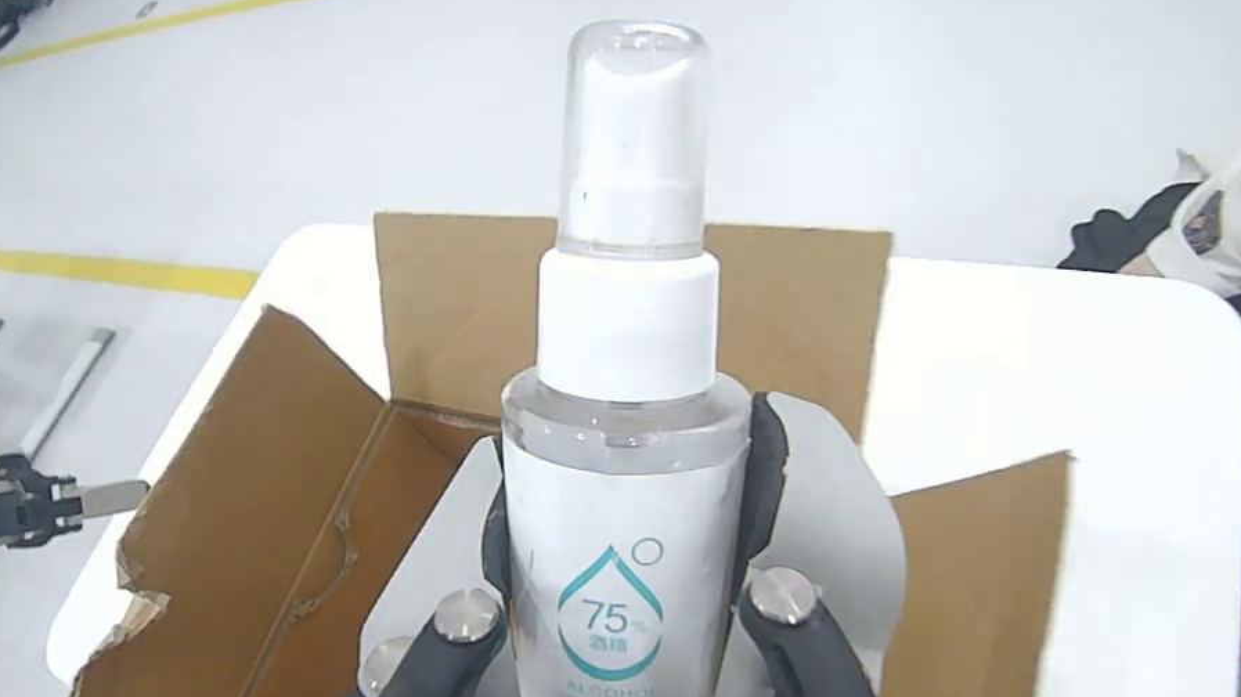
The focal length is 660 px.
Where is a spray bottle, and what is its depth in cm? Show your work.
Pixel: (628, 432)
Endpoints: (504, 446), (746, 456)
Span in the image = sqrt((746 - 504)^2 + (456 - 446)^2) = 242 px
Real span ≈ 3.8 cm
Depth = focal length * real span / span in the image = 660 * 3.8 / 242 = 10.4 cm
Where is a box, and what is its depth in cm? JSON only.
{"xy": [259, 553], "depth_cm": 34.5}
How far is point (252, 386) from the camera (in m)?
0.334
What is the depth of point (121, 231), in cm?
220.6
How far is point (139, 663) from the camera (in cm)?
29.6
